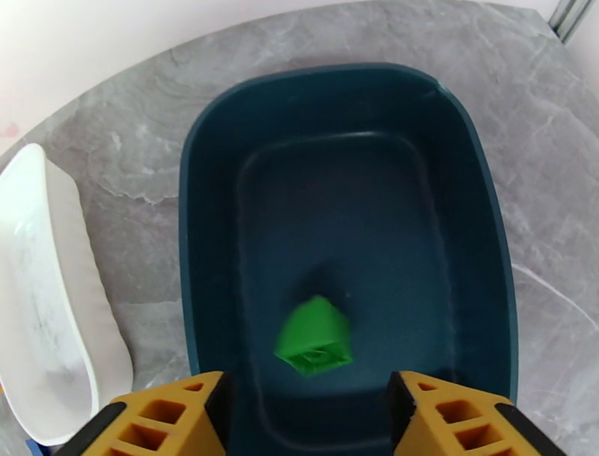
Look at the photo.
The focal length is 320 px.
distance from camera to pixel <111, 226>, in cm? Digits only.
22.5
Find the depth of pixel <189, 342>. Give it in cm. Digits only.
13.7
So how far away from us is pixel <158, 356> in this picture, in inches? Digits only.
7.9
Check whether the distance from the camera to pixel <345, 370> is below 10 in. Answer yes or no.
Yes.
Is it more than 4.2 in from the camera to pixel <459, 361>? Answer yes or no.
Yes.
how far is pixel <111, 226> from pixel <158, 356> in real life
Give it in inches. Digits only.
4.4
